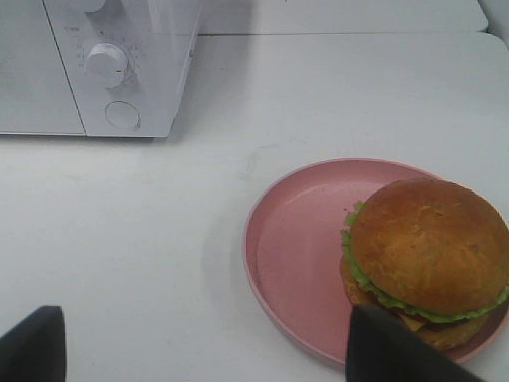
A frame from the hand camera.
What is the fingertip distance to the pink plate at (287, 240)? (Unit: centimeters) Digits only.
33
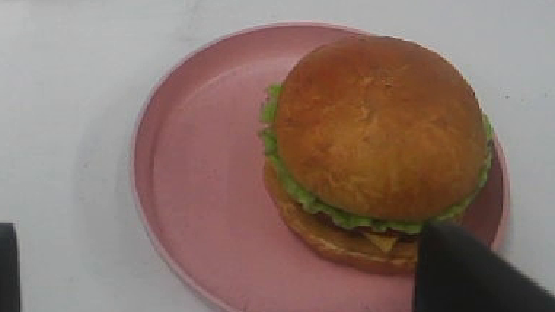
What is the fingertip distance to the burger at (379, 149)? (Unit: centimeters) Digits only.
22
